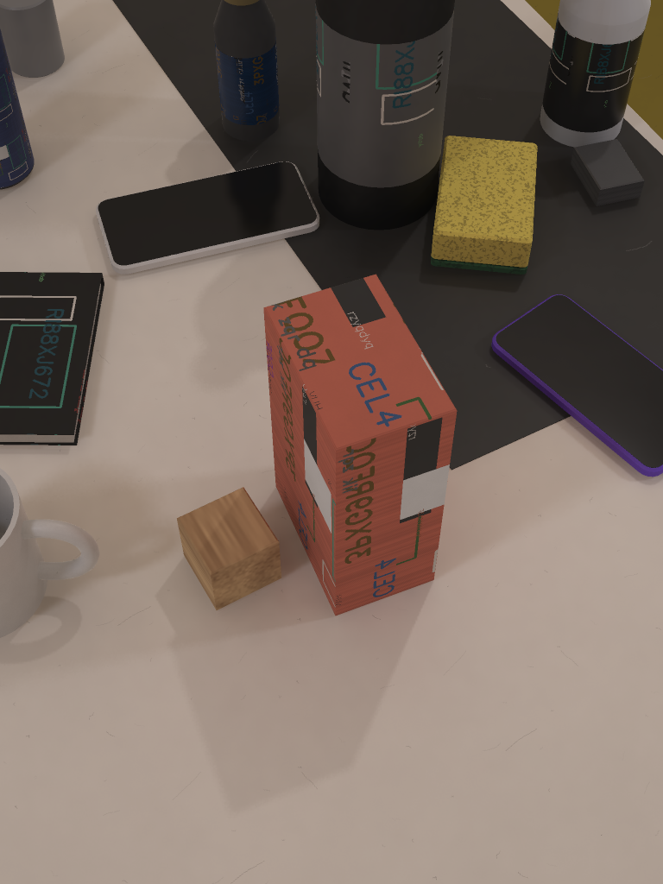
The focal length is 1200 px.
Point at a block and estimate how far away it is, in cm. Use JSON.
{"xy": [230, 547], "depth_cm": 65.4}
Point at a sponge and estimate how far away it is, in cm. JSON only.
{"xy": [485, 205], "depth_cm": 82.5}
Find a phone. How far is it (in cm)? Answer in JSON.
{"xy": [590, 377], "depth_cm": 76.7}
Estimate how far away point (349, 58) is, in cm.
74.8
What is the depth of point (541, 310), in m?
0.80
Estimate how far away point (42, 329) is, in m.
0.79
